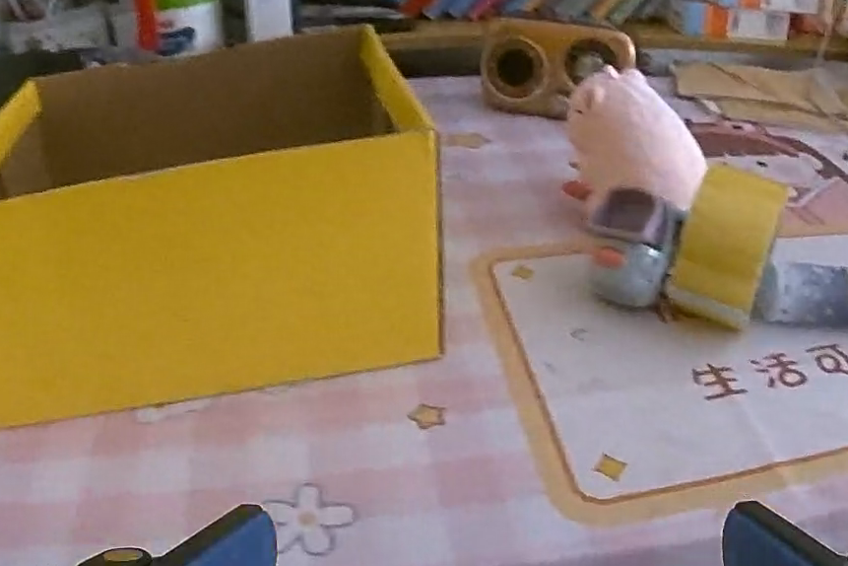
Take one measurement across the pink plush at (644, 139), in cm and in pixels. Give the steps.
Physical span ≈ 7.8 cm
Edge pixels: (569, 139), (694, 139)
Span in the image = 694 − 569 = 125 px
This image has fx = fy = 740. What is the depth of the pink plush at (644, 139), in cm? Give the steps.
Depth = focal length × physical span / span in the image = 740 × 7.8 / 125 = 46.2 cm
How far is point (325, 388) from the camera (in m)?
0.336
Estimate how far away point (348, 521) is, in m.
0.275
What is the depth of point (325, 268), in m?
0.305
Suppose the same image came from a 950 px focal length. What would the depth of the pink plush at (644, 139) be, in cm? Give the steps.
Depth = focal length × physical span / span in the image = 950 × 7.8 / 125 = 59.3 cm
